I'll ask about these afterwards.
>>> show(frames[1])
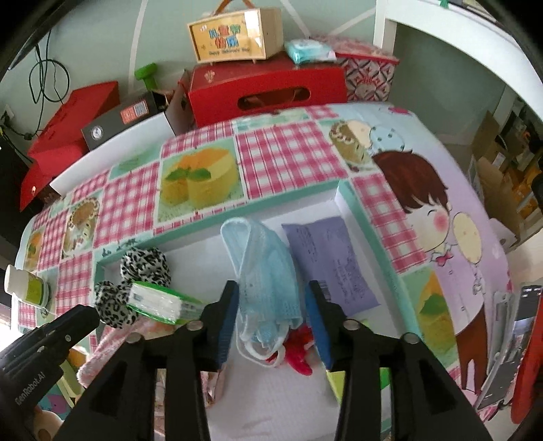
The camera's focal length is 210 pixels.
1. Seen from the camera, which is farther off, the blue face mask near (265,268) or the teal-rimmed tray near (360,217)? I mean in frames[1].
The teal-rimmed tray.
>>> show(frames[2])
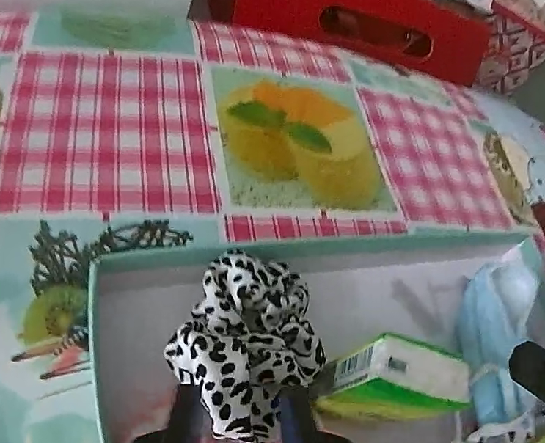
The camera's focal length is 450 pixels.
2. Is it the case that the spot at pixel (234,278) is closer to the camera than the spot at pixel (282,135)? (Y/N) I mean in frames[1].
Y.
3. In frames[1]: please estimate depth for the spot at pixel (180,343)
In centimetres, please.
Approx. 6.5 centimeters.
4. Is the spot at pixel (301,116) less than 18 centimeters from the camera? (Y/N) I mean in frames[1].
N.
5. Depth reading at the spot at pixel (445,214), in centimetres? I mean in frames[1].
Approx. 18.6 centimeters.
